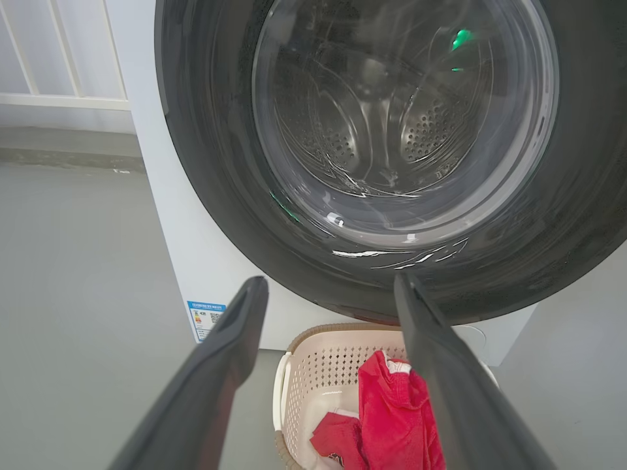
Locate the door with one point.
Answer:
(609, 164)

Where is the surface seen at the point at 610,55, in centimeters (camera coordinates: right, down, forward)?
(28.7, -17.5, 27.3)

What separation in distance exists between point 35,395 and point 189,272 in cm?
32.4

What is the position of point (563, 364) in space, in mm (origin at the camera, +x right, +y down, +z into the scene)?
(556, 288, 628)

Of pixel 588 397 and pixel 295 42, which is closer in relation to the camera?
pixel 295 42

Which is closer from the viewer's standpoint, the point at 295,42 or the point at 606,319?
the point at 295,42

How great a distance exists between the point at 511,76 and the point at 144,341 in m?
0.715

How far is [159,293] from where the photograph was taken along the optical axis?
27.93 inches

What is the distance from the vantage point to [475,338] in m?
0.504

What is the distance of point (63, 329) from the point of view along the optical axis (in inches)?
24.32

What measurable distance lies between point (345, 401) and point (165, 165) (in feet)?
1.490

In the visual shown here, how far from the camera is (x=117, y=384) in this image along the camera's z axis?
21.25 inches

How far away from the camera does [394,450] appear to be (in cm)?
42.1

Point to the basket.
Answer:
(309, 378)

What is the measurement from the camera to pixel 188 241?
47.9 cm

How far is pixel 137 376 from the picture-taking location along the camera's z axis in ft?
1.819

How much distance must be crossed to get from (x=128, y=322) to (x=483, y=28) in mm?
745

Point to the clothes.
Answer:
[394,418]

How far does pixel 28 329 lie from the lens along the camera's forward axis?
612mm

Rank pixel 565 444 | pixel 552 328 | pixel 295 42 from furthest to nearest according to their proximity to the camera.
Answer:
pixel 552 328 → pixel 565 444 → pixel 295 42
